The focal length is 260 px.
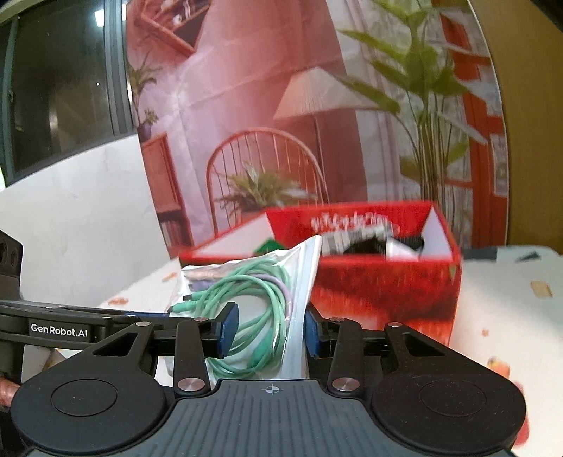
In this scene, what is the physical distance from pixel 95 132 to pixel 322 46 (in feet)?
4.421

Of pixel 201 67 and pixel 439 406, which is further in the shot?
pixel 201 67

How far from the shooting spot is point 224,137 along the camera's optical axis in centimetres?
83.4

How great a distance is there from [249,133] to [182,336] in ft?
2.647

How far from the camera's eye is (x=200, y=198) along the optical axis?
98.2 centimetres

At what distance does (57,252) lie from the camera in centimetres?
104.4

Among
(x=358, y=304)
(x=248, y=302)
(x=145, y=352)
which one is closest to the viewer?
(x=145, y=352)

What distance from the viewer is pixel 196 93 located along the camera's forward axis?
80.8 cm

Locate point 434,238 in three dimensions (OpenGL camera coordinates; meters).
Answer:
(0.211, 0.010, -0.296)

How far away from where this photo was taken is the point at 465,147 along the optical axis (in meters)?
0.509

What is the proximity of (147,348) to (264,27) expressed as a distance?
0.888 metres

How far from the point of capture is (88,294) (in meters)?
1.165

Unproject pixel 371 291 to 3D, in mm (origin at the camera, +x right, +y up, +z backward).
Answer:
(91, -42, -228)

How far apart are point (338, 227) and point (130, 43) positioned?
4.230 feet

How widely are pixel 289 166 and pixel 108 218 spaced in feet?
3.285

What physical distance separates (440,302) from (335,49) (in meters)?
0.695

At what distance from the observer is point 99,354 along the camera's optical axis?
0.065 m

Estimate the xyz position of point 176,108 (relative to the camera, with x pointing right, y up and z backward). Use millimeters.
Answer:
(-372, 530, -870)

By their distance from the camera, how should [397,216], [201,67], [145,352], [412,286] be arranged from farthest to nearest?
1. [201,67]
2. [397,216]
3. [412,286]
4. [145,352]

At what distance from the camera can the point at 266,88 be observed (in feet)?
2.287

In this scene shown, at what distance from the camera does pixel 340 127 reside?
657mm

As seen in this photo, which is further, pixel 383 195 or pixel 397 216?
pixel 383 195

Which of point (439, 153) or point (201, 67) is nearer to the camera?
point (439, 153)
